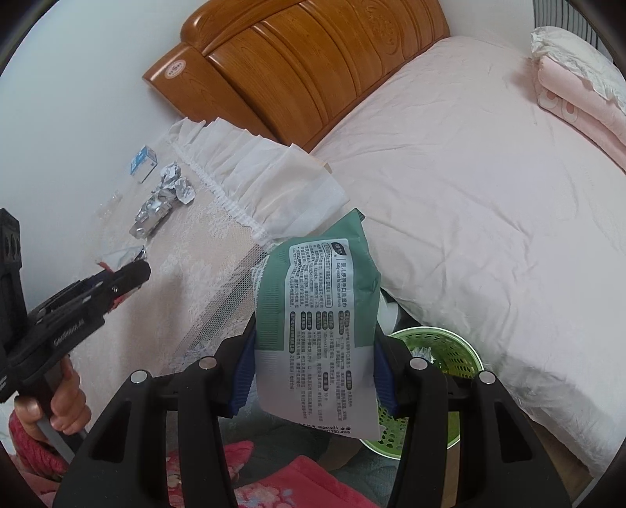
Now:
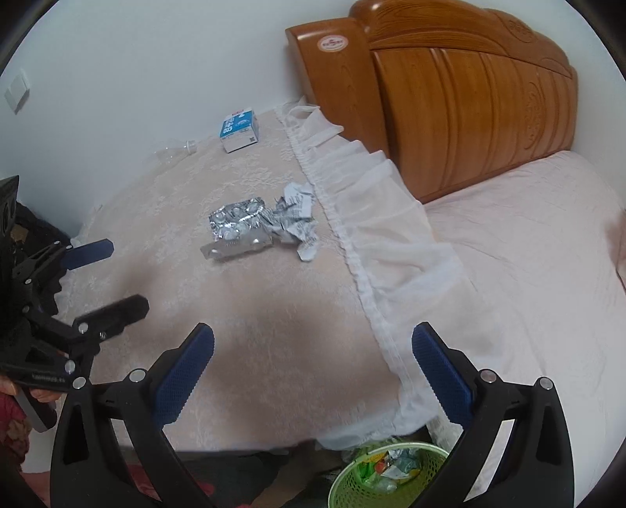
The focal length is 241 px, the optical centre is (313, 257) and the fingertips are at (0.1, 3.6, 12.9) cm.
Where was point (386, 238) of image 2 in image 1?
[235, 170]
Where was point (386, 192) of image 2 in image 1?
[231, 139]
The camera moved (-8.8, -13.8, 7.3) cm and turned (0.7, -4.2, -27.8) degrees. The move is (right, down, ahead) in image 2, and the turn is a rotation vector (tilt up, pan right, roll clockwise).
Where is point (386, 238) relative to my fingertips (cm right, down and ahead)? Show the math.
In image 1: (235, 170)
Lens distortion: too large to triangulate
Depth by eye: about 21.3 cm
Right of the camera: about 6.7 cm
Down from the camera: about -1.8 cm
Offset = (right, down, depth) - fingertips = (6.7, -1.8, 21.3) - (0.1, 3.6, 12.9) = (6.6, -5.4, 8.4) cm
Would the fingertips close on that exact spot? no
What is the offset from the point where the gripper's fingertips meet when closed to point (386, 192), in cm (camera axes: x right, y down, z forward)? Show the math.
In image 1: (231, 139)
Lens distortion: too large to triangulate
Depth by eye: about 23.7 cm
Right of the camera: about 7.6 cm
Down from the camera: about -6.8 cm
Offset = (right, down, depth) - fingertips = (7.6, -6.8, 23.7) - (0.1, 3.6, 12.9) = (7.5, -10.4, 10.8) cm
Would the fingertips close on that exact spot? no
